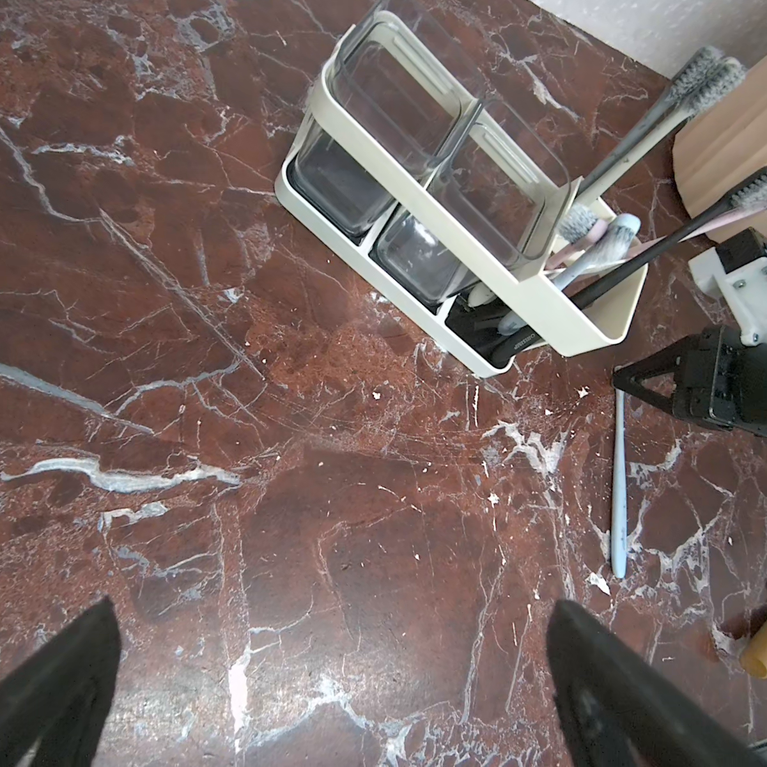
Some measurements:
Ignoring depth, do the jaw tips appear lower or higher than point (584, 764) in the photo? higher
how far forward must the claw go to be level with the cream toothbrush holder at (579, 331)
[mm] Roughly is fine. roughly 184 mm
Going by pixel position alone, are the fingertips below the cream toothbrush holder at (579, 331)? yes
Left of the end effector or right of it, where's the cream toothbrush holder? right
